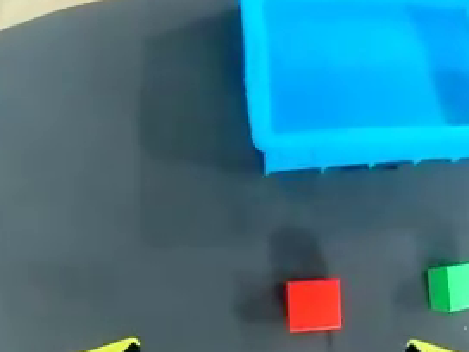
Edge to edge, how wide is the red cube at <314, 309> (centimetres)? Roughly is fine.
I'd put it at 3 centimetres.
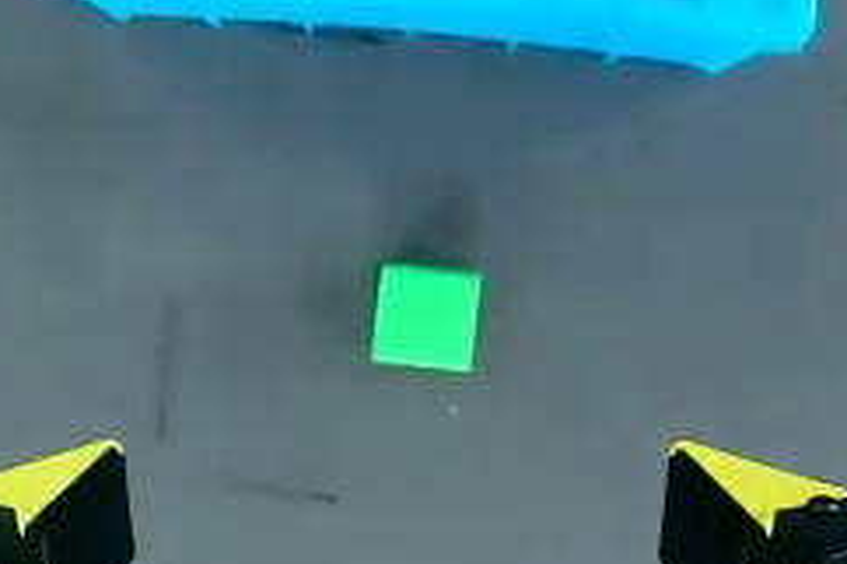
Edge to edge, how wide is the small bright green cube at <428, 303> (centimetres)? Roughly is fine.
I'd put it at 3 centimetres.
